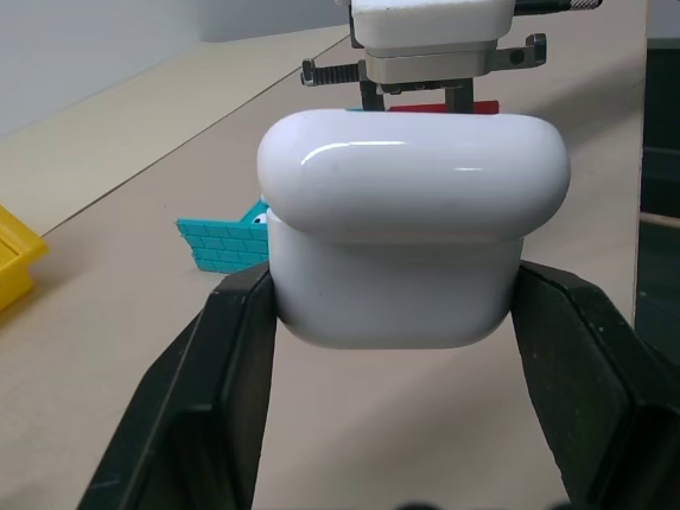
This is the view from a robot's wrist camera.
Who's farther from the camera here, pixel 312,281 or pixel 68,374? pixel 68,374
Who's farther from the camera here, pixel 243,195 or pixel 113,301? pixel 243,195
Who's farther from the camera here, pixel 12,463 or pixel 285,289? pixel 12,463
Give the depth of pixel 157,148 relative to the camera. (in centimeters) 45.3
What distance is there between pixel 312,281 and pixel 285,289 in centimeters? 0.7
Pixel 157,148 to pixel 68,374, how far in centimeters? 29.0
